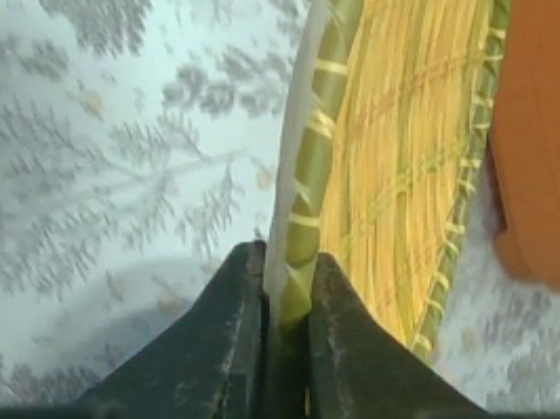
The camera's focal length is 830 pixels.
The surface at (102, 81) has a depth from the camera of 36.8 cm.
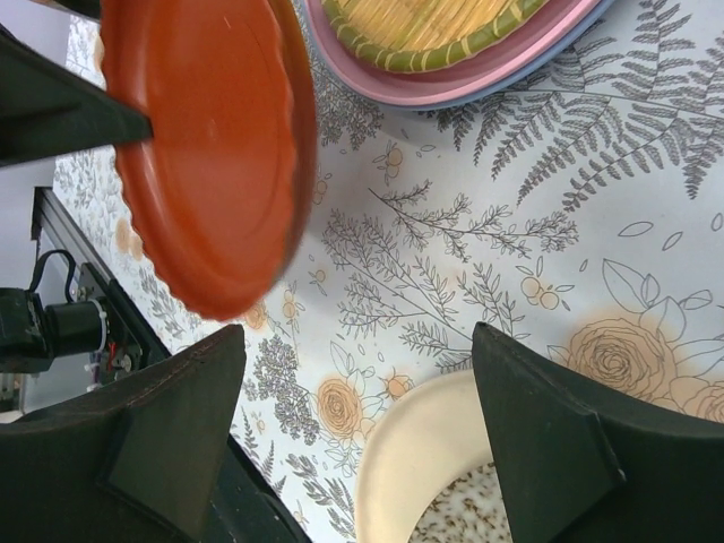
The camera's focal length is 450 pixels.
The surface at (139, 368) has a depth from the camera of 49.1 cm.
